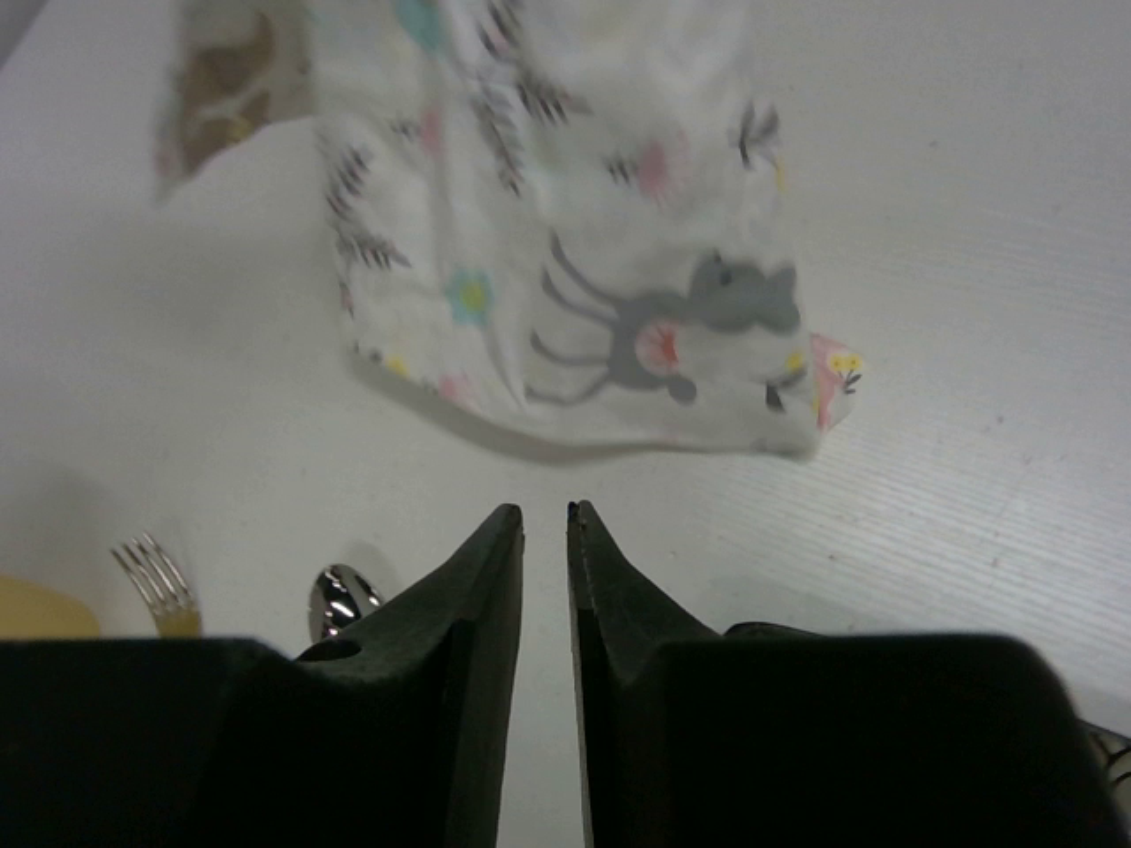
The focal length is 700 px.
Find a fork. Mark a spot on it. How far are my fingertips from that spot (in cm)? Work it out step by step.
Where the fingertips would meet: at (544, 519), depth: about 14.9 cm
Fork: at (156, 573), depth: about 35.4 cm
Ahead = object depth - fingertip depth = 35.4 - 14.9 = 20.5 cm
Right of the fingertips: about -20.6 cm
Down from the fingertips: about 5.5 cm
Distance = sqrt(ahead^2 + right^2 + down^2) = sqrt(20.5^2 + (-20.6)^2 + 5.5^2) = 29.6 cm
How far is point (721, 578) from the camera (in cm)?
29.1
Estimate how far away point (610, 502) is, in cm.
31.2
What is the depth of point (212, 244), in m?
0.42
